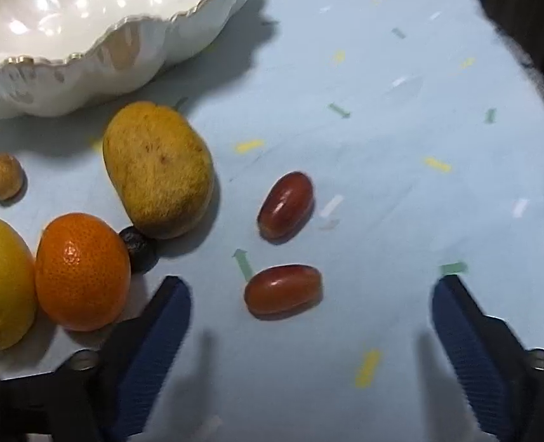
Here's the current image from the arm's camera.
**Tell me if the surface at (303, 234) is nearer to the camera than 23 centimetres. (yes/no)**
Yes.

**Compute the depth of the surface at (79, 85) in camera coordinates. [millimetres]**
181

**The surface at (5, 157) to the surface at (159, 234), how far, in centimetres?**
12

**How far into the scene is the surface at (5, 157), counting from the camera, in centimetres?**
18

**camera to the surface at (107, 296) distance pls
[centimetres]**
13

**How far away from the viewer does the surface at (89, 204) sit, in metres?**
0.19

